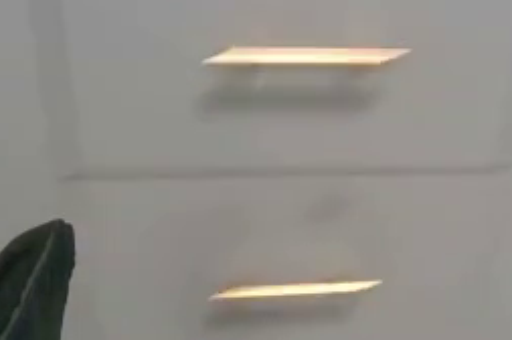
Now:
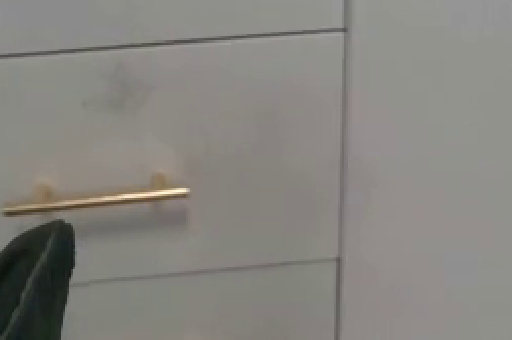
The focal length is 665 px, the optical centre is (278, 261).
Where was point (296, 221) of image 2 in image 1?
[438, 317]
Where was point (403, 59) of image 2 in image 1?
out of view
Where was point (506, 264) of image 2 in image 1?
out of view
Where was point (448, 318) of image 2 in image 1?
out of view
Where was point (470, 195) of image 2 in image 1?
out of view
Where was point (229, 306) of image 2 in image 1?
out of view
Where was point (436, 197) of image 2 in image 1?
out of view
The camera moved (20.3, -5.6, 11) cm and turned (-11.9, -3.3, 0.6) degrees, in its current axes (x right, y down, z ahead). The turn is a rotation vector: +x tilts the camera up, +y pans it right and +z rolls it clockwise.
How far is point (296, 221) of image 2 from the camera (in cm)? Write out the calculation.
Same point in image 1: (438, 317)
Lens distortion: small
Without the rotation = (438, 317) rotated by (11.9, 3.3, -0.6) degrees = (480, 176)
Parallax in x = 480 - 296 = 184 px
Pixels from centre = 480 - 278 = 202 px
Depth = (focal length · move right - pixels from centre · move ahead) / parallax = (665 · 20.3 - 202 · 11) / 184 = (13499.5 - 2222) / 184 = 11277.5 / 184 = 61.3 cm
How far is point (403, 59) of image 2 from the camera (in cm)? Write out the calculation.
Same point in image 1: out of view, so can't triangulate
Estimated depth ≈ 50.6 cm
